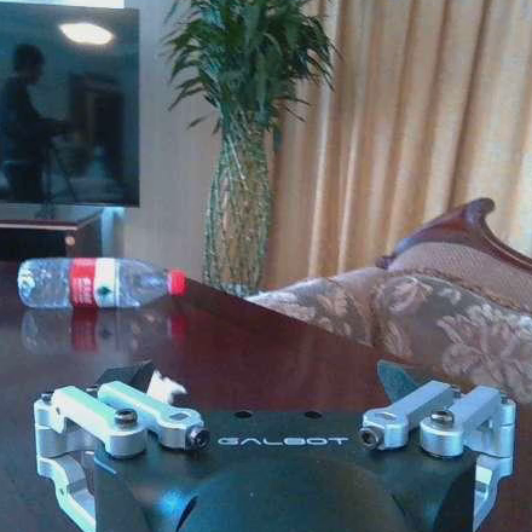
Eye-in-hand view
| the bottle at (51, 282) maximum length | 8 inches |
